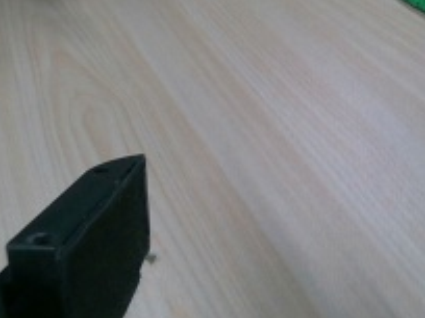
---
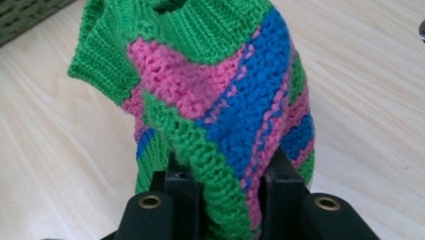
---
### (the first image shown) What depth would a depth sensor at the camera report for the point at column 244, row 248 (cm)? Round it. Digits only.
16

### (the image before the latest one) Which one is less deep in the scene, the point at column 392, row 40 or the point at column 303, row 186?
point at column 303, row 186

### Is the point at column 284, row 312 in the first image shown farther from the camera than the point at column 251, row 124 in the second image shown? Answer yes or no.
Yes.

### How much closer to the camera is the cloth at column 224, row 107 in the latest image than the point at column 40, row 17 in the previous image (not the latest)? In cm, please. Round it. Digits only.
19

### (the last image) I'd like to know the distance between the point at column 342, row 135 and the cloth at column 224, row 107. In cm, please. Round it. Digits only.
16

